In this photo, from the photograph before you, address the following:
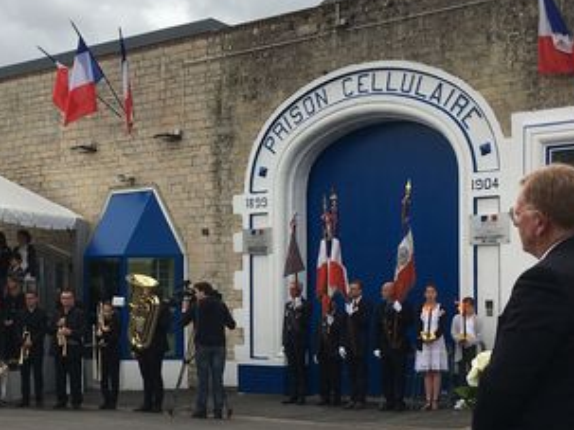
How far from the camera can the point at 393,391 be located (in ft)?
50.6

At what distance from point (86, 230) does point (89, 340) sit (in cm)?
200

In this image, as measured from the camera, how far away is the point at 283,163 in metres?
17.6

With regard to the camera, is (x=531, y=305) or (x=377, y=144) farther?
(x=377, y=144)

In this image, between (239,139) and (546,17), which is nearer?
(546,17)

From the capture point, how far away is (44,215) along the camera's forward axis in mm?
19043

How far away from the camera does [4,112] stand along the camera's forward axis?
71.5 ft

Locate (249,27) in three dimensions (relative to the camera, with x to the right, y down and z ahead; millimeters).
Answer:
(-585, -2899, 18062)

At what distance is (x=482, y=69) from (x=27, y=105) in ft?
30.8

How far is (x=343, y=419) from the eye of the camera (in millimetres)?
14481

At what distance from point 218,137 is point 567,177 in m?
15.0

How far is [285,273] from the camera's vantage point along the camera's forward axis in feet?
57.2

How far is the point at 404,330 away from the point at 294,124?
3.81 m

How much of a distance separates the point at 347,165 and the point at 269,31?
240 centimetres

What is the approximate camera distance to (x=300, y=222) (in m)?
17.7

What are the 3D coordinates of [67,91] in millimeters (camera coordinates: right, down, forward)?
(-3748, -2099, 19828)

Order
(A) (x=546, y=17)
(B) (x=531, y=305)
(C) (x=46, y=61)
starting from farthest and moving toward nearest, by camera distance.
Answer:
(C) (x=46, y=61)
(A) (x=546, y=17)
(B) (x=531, y=305)

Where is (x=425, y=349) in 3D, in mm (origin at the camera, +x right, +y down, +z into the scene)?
(1769, 1722, 15279)

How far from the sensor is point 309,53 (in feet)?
56.9

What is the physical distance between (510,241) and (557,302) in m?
11.9

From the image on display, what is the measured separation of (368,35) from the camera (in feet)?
54.7

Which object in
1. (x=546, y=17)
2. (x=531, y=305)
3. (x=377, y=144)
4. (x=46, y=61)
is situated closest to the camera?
(x=531, y=305)

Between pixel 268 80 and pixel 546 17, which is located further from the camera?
pixel 268 80
